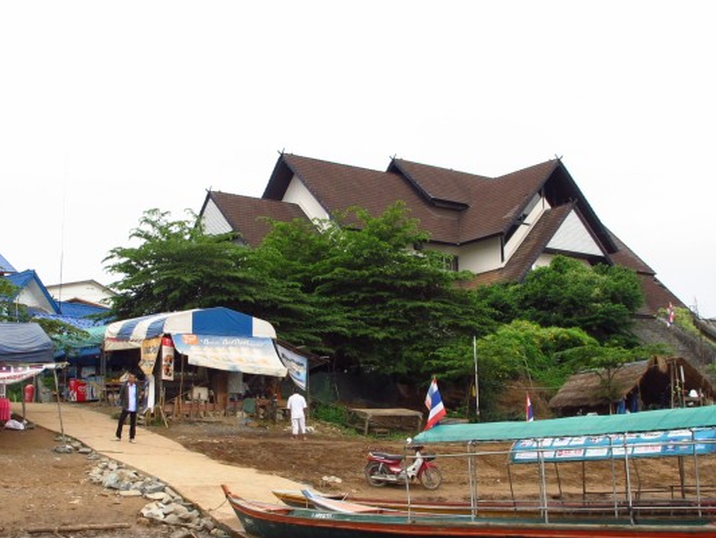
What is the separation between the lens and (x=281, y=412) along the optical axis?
85.7 feet

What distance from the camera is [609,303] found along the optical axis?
34.1 metres

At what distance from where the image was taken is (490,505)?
16662 millimetres

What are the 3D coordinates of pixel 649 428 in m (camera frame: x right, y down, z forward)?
(4.16, 2.29, 14.74)

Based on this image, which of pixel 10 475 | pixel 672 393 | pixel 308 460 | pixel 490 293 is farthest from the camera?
pixel 490 293

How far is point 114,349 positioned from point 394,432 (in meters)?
7.61

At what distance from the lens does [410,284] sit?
91.9ft

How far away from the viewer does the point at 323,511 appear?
14769 mm

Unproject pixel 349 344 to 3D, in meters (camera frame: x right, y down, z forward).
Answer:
(-0.23, 2.09, 27.82)

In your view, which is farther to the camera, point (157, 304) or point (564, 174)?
point (564, 174)

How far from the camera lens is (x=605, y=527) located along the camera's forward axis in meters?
13.9

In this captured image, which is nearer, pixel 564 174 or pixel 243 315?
pixel 243 315

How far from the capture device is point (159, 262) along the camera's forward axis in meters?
27.7

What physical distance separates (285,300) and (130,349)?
14.5 ft

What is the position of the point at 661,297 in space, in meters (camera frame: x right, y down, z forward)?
(12.05, 1.20, 41.44)

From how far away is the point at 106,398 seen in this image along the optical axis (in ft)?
90.6

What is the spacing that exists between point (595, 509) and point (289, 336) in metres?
12.0

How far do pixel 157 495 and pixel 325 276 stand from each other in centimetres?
1282

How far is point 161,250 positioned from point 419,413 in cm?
816

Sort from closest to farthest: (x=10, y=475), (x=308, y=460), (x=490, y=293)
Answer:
(x=10, y=475) < (x=308, y=460) < (x=490, y=293)

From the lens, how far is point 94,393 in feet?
93.5

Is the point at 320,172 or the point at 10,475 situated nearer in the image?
the point at 10,475

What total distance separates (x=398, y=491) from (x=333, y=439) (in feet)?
13.5
